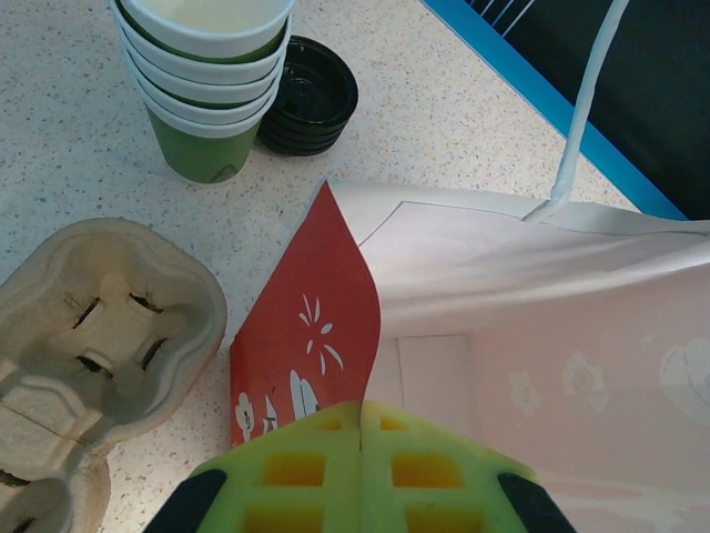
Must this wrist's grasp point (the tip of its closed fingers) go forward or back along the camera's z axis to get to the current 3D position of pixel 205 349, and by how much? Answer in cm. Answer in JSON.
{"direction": "forward", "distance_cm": 14.1}

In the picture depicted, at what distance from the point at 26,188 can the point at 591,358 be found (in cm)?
39.8

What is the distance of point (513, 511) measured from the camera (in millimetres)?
53

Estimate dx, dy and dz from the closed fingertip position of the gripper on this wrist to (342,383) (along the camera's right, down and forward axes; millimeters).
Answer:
(-4, -6, 12)

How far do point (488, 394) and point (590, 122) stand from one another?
1.302 ft

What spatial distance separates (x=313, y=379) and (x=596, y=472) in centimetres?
21.2

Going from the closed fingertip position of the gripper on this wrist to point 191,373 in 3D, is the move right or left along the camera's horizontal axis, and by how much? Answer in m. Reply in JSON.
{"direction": "left", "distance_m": 0.088}

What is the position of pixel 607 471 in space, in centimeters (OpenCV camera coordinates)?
(14.1, 11.5, 23.9)

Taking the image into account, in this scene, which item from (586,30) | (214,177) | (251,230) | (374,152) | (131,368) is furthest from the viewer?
(586,30)

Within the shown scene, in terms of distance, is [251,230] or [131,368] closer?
[131,368]

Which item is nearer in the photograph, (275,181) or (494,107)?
(275,181)

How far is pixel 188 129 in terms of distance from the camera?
0.251 m

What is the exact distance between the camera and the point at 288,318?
0.146 metres

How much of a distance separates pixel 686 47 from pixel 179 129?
490 millimetres

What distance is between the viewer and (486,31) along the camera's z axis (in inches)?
20.63

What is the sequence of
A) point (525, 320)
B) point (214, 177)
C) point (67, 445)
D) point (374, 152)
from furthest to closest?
point (374, 152) > point (214, 177) > point (525, 320) > point (67, 445)

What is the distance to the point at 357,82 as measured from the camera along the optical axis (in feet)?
1.414

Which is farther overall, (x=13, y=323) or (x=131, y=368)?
(x=131, y=368)

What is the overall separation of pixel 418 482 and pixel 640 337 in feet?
0.702

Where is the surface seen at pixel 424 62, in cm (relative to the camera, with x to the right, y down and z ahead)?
(7.6, -22.1, 46.8)

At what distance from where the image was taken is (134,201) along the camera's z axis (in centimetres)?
33.0

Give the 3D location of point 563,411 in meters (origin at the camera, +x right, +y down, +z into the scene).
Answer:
(0.132, 0.092, 0.272)

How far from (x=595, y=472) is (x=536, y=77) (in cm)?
46.1

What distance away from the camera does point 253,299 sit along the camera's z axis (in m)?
0.338

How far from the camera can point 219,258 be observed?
1.110 ft

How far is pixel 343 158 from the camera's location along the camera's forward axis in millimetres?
400

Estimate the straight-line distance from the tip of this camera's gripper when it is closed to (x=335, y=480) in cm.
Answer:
3.3
